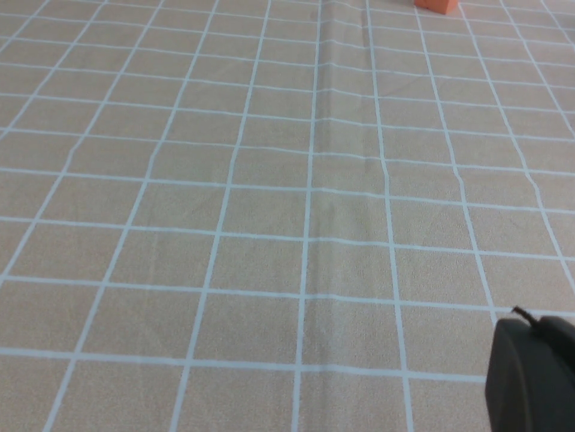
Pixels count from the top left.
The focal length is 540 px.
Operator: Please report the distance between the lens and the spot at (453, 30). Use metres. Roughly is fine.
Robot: 0.54 metres.
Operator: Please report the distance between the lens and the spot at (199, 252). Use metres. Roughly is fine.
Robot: 0.30 metres.
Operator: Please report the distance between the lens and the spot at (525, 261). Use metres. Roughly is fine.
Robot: 0.31 metres.
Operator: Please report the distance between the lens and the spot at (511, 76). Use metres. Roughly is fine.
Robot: 0.48 metres.
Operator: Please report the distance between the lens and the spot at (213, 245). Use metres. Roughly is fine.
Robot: 0.30 metres.
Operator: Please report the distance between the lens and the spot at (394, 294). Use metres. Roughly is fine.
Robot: 0.28 metres.
